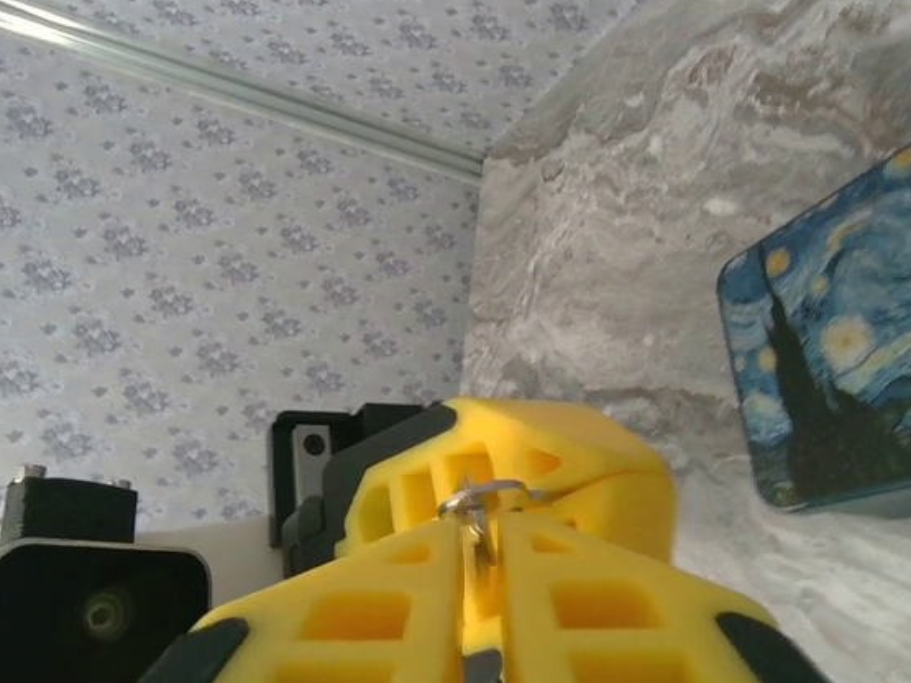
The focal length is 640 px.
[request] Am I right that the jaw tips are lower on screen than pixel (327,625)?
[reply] No.
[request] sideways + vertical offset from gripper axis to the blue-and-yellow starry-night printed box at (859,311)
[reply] You'd move 15.9cm right and 4.3cm down.
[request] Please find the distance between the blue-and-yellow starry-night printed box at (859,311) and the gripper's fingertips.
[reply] My estimate: 23.4cm.
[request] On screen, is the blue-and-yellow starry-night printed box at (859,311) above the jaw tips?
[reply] Yes.
